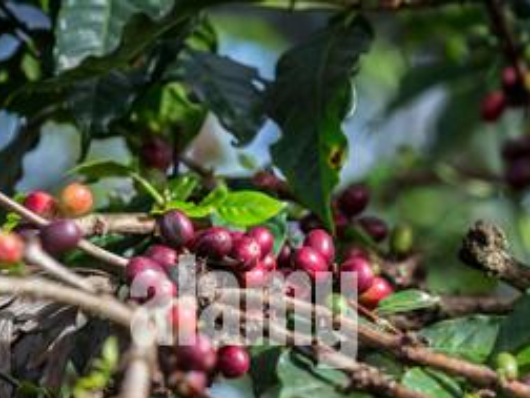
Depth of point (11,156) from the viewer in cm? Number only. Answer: 86
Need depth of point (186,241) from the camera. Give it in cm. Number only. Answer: 70
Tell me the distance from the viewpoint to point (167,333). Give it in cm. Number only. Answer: 61
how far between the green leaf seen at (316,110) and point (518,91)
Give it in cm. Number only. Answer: 25
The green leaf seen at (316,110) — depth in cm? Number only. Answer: 80
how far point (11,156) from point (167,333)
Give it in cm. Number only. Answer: 27
